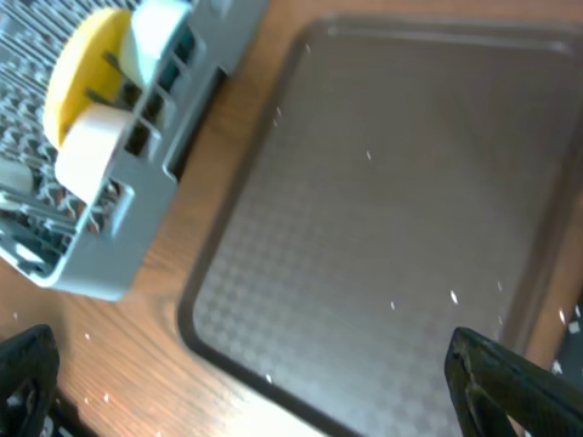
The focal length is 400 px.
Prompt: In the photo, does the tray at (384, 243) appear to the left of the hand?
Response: no

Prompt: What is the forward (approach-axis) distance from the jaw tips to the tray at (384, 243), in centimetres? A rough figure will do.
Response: about 25 cm

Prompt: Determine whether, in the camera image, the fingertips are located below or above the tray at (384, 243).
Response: below

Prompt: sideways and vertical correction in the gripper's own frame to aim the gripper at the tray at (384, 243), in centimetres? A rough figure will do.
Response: right by 13 cm, then down by 10 cm

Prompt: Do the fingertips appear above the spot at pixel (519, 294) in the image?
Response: no

